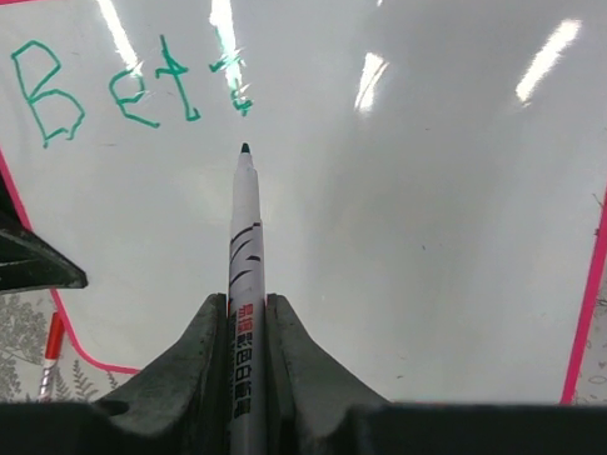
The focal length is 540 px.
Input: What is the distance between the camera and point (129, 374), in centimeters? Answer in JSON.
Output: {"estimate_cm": 42.4}
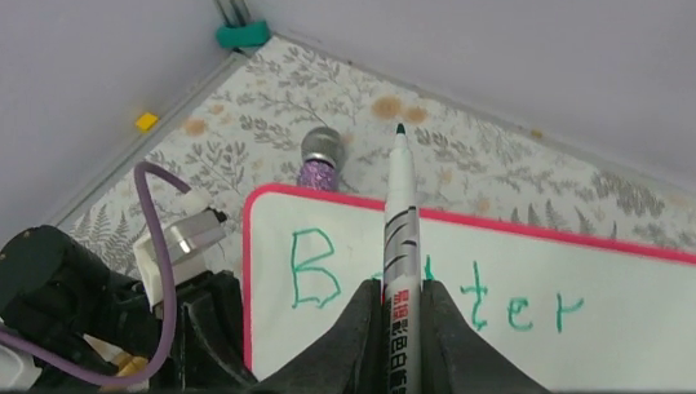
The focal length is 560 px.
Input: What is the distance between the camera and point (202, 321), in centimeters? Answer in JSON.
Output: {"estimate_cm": 41.8}
